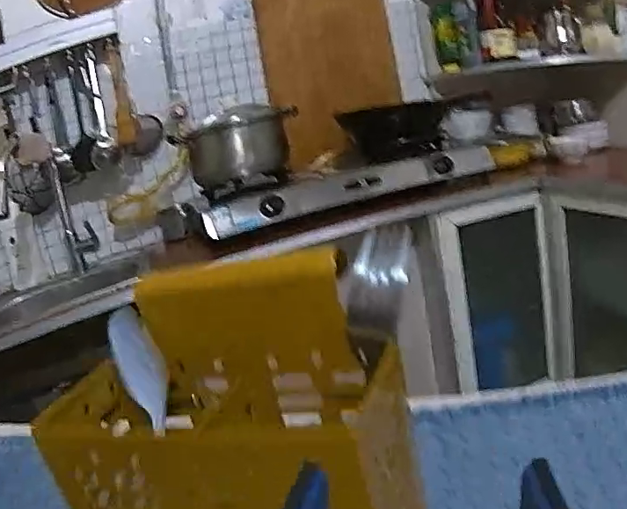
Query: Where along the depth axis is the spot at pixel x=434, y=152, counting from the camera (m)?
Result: 1.27 metres.
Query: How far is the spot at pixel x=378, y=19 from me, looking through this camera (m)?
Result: 1.65 metres.
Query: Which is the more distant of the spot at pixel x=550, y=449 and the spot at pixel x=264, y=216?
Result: The spot at pixel x=264, y=216.
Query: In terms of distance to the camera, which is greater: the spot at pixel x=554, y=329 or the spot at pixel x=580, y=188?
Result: The spot at pixel x=554, y=329.
